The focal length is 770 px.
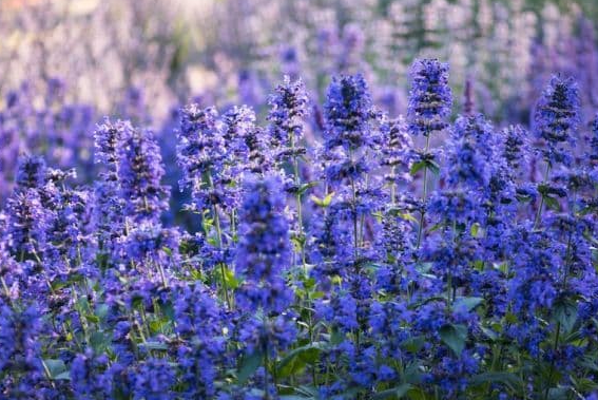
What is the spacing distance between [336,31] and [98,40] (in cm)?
368

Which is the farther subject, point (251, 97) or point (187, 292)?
point (251, 97)

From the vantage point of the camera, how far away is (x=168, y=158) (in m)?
8.43

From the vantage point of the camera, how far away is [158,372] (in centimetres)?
314

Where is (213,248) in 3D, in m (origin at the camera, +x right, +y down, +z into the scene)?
(-0.43, 0.24, 3.80)

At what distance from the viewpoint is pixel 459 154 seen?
3.35m

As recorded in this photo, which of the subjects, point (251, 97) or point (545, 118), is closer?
point (545, 118)

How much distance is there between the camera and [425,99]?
3917 millimetres

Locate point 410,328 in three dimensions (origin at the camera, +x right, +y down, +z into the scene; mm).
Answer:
(527, 607, 3626)

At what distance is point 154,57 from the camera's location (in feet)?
36.6

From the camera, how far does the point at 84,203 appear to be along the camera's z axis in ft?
13.1

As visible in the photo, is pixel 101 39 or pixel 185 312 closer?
pixel 185 312

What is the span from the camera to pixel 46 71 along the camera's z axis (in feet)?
30.9

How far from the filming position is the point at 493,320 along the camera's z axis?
13.7 feet

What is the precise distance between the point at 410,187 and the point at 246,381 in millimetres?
3080

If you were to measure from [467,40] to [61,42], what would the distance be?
6203mm

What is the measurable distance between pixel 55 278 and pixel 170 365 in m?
1.00

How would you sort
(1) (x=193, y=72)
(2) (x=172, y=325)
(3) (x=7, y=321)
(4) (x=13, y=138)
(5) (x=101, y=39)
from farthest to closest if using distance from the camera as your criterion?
1. (1) (x=193, y=72)
2. (5) (x=101, y=39)
3. (4) (x=13, y=138)
4. (2) (x=172, y=325)
5. (3) (x=7, y=321)

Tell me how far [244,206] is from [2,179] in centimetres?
467

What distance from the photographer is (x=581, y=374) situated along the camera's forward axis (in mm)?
4114

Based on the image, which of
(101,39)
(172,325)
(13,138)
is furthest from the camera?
(101,39)

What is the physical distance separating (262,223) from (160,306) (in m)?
0.91

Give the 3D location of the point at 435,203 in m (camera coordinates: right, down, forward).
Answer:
(0.61, 0.01, 3.42)
